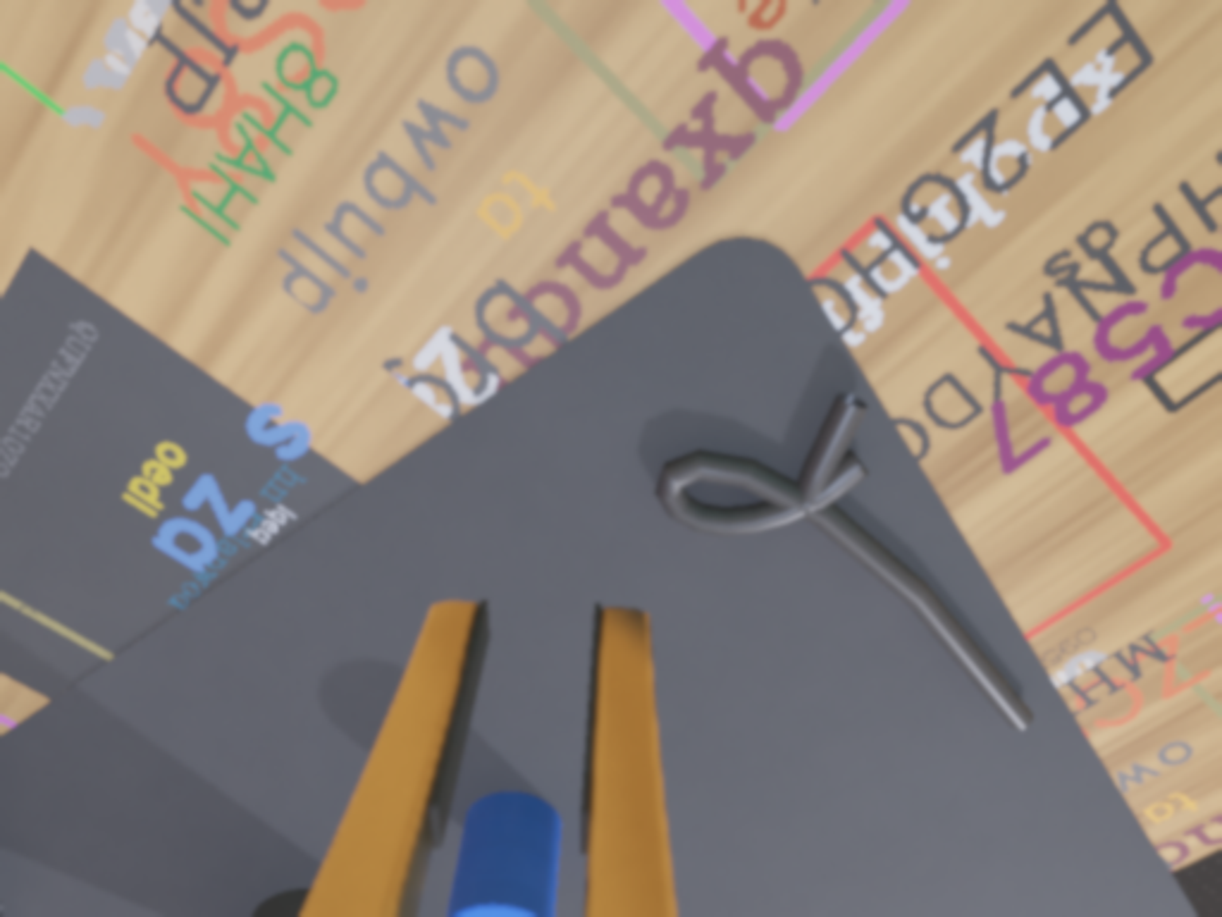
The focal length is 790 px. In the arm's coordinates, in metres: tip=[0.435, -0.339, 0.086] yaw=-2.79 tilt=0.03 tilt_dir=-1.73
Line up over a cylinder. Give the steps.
Cylinder: pixel (507, 858)
Spot straight below the gripper: (568, 425)
Gap right in the image ~ -0.014 m
Gap up in the image ~ -0.112 m
Image right, in the arm's axes = (cos(yaw), sin(yaw)) = (cos(-2.79), sin(-2.79)) = (-0.939, -0.344)
Image up, in the arm's axes = (-sin(yaw), cos(yaw)) = (0.344, -0.939)
Move = gap right * image right + gap up * image up = -0.014 * (-0.939, -0.344) + (-0.112) * (0.344, -0.939) = (-0.025, 0.110) m
Target = tip + move = (0.435, -0.339) + (-0.025, 0.110) = (0.410, -0.229) m
Distance to move = sqrt((-0.025)**2 + 0.110**2) = 0.113 m
Lined up to begin with (within 0.02 m)? 0.113 >= 0.02, so no
